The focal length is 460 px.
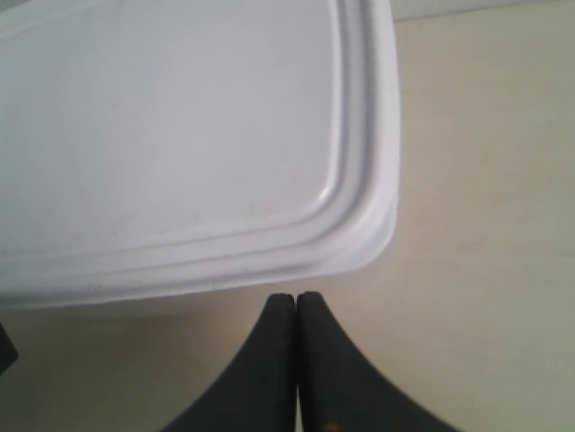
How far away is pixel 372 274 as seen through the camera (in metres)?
0.180

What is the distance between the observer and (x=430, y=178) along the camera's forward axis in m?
0.186

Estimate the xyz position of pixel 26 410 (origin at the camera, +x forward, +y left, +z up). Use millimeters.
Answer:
(210, 116, -86)

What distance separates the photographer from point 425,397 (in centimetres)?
15.9

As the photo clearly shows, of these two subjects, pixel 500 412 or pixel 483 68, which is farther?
pixel 483 68

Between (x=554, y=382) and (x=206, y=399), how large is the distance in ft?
0.410

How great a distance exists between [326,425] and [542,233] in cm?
13.3

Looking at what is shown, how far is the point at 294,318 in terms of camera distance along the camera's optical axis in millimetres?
102

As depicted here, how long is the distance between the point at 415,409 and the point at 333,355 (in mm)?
20

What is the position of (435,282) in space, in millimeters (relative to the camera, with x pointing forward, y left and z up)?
(171, -55, -24)

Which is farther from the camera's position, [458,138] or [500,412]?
[458,138]

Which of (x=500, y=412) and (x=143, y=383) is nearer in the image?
(x=500, y=412)

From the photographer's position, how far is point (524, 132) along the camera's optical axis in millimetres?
180

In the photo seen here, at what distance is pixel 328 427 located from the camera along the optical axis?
0.211ft

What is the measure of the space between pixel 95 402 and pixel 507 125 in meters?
0.205

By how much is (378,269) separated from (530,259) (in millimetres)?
53

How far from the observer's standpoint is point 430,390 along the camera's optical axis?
160 mm

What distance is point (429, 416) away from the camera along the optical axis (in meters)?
0.068

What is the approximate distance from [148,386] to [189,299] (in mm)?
38

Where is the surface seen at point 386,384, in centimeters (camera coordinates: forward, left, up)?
(7.7, -1.6, -2.8)

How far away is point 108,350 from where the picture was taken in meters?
0.208
